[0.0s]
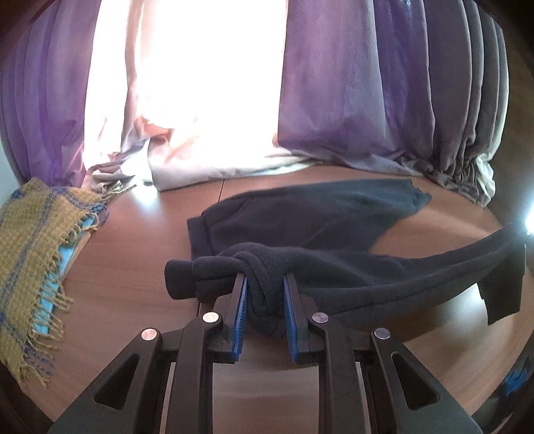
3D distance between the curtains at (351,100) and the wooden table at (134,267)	0.509 metres.
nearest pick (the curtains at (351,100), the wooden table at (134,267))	The wooden table.
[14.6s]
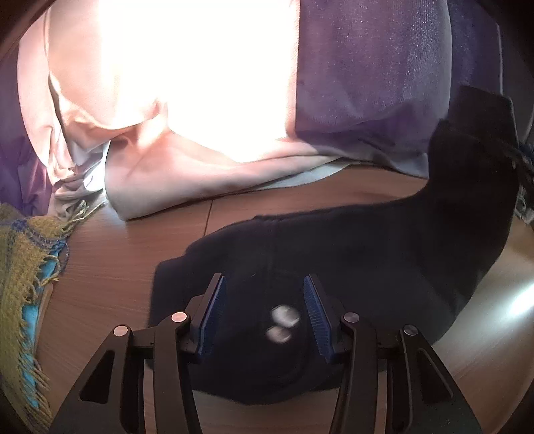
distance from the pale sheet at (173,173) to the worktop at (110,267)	0.158 metres.
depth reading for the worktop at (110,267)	0.215 metres.
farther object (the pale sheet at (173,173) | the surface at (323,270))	The pale sheet at (173,173).
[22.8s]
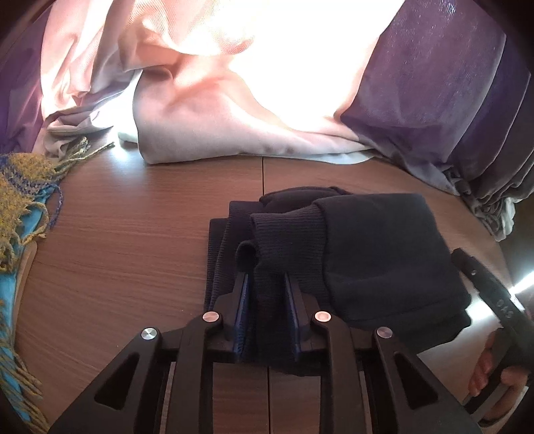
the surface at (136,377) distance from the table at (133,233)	0.160 metres.
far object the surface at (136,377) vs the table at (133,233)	The table at (133,233).
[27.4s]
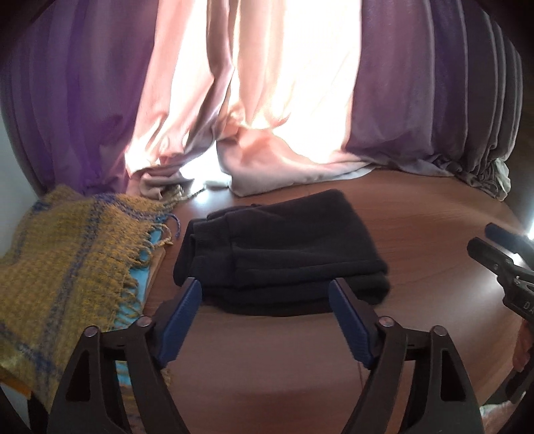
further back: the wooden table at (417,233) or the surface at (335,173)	The surface at (335,173).
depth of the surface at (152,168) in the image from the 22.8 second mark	0.222 metres.
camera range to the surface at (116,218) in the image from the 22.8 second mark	0.174 metres.
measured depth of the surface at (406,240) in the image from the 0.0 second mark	0.310 metres.
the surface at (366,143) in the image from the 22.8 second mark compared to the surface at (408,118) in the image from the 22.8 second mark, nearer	The surface at (408,118) in the image from the 22.8 second mark.
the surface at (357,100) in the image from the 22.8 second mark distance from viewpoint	0.251 metres.
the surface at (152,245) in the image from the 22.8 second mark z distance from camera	0.169 metres.
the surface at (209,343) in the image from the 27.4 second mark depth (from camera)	0.214 metres.
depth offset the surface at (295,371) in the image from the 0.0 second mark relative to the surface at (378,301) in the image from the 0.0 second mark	0.044 metres.
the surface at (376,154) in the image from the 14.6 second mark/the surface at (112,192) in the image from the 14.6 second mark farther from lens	The surface at (376,154) in the image from the 14.6 second mark.
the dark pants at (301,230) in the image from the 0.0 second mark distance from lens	0.288 metres.
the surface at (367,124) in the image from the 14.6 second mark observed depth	0.271 metres.
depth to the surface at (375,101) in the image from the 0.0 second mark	0.346 metres.
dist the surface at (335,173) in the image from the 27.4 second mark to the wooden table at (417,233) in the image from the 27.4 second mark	0.234 metres.
